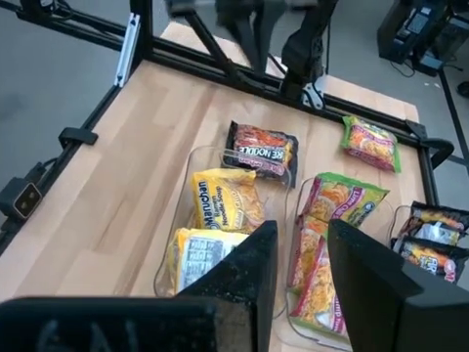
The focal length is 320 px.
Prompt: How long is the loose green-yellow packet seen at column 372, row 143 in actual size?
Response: 0.147 m.

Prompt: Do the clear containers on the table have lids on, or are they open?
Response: They are open at the top.

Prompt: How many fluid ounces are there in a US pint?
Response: 16 fluid ounces

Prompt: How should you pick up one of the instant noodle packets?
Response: Grip it gently so that the wrapper doesn't tear and the noodles inside don't get crushed.

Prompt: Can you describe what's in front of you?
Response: I see a light wooden tabletop with a black metal frame along its edge. Colourful packets of instant noodles are on it, many of them sorted into clear containers. My dark gripper fingers are in the foreground, and there's more black equipment in the background.

